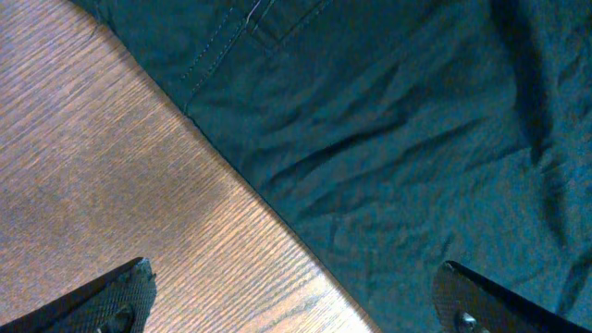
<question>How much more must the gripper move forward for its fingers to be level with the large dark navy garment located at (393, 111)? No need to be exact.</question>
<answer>Around 5 inches</answer>
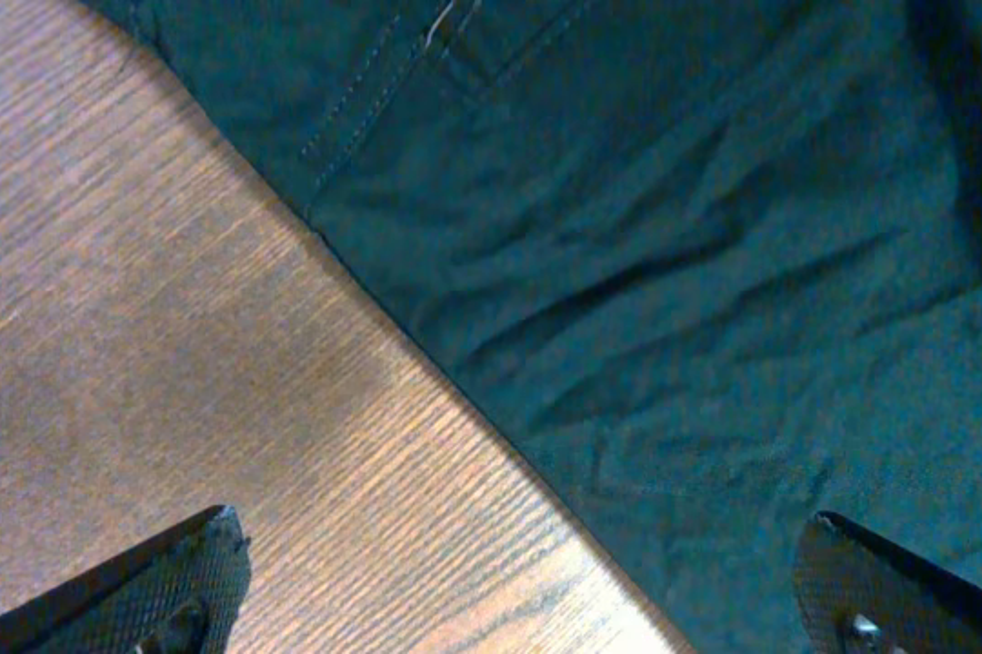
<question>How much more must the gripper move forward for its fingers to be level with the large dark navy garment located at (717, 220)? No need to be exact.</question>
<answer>Around 5 inches</answer>
